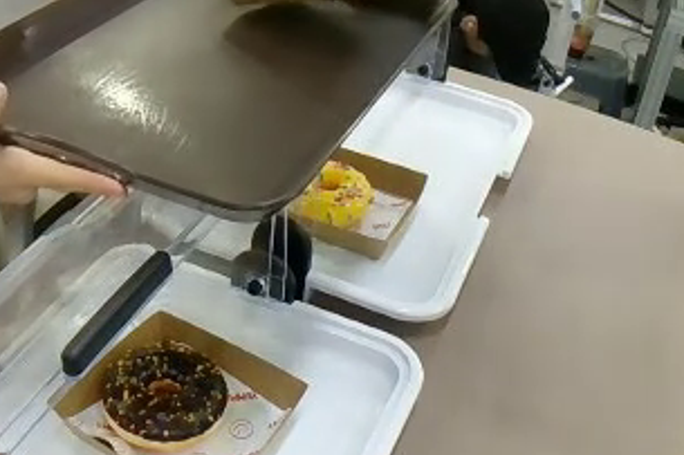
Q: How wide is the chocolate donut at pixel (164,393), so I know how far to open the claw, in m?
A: 0.090 metres, roughly.
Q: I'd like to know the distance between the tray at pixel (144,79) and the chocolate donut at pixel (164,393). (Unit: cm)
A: Best guess: 22.5 centimetres.
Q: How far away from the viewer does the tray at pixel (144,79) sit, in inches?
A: Estimated at 21.4 inches.
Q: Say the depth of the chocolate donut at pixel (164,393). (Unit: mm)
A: 582 millimetres or so.
